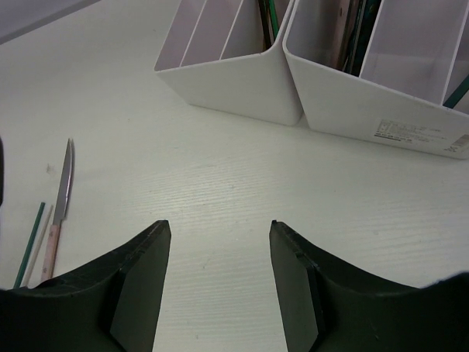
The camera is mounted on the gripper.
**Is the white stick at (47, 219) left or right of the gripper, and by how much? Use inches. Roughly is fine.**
left by 9 inches

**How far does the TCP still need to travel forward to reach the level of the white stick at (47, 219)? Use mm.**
150 millimeters

